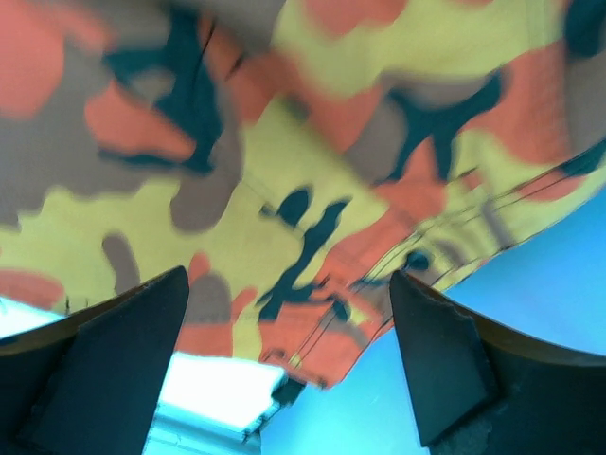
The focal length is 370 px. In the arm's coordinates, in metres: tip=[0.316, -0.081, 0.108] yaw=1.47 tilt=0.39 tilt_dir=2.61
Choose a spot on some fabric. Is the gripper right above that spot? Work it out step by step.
Fabric: pixel (295, 151)
Going straight down, the gripper lands at: (269, 190)
Offset right in the picture ≈ 0.015 m
Offset up in the picture ≈ 0.023 m
Picture right, in the arm's axes = (cos(yaw), sin(yaw)) = (cos(1.47), sin(1.47)) = (0.101, 0.995)
Picture up, in the arm's axes = (-sin(yaw), cos(yaw)) = (-0.995, 0.101)
Move = offset right × picture right + offset up × picture up = 0.015 × (0.101, 0.995) + 0.023 × (-0.995, 0.101) = (-0.021, 0.017) m
Goal = tip + move = (0.316, -0.081) + (-0.021, 0.017) = (0.295, -0.064) m
Length of the move = √((-0.021)² + 0.017²) = 0.027 m
Lined up (within 0.02 m)? 0.027 ≥ 0.02, so no
